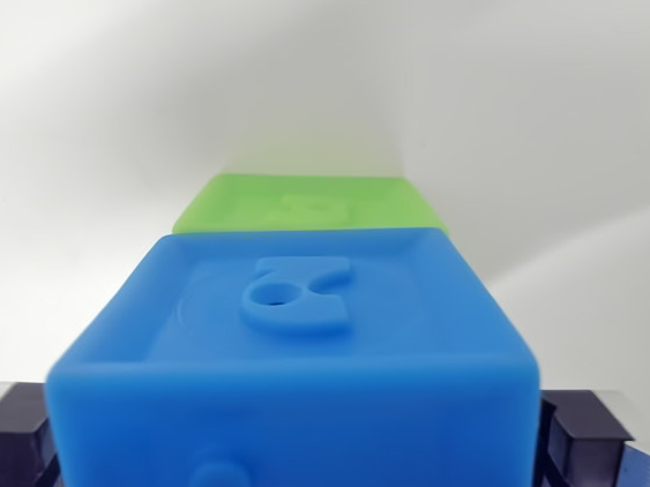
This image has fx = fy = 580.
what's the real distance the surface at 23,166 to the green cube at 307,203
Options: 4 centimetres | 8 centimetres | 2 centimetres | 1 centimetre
8 centimetres
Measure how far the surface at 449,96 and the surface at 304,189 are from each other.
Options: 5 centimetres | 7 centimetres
5 centimetres
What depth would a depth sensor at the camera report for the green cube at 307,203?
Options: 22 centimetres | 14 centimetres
14 centimetres
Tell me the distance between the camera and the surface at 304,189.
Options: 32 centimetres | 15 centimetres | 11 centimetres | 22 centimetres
15 centimetres
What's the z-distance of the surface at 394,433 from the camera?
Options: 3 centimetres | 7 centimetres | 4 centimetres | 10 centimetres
7 centimetres
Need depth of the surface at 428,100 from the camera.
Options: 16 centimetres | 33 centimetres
16 centimetres
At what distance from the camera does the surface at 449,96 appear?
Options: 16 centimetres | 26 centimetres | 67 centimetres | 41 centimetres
16 centimetres
